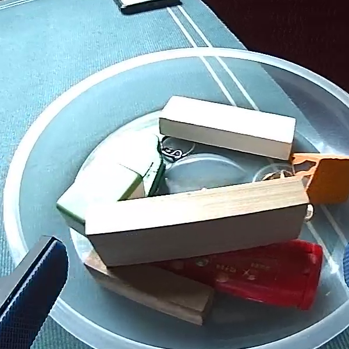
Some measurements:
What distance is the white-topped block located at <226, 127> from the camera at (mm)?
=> ~231mm
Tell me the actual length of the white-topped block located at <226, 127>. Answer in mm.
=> ~90mm
